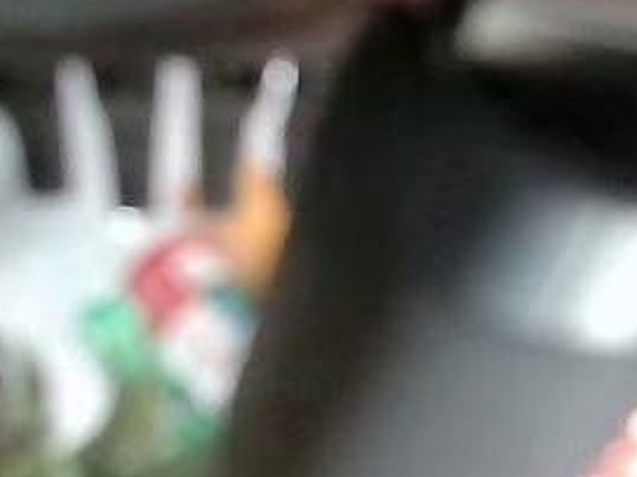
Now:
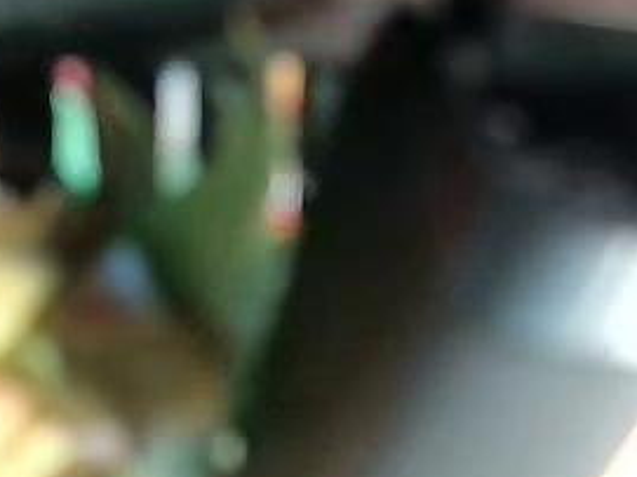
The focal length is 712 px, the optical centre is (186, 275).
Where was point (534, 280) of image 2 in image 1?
on the gripper
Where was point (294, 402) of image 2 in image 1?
on the gripper
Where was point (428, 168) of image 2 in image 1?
on the gripper
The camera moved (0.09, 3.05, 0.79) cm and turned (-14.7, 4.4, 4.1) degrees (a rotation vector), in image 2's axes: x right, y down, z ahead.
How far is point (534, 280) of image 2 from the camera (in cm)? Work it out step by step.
Same point in image 1: it moves with the camera, so can't triangulate
Estimated depth ≈ 4.8 cm
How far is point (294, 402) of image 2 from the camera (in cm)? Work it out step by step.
Same point in image 1: it moves with the camera, so can't triangulate
Estimated depth ≈ 7.2 cm
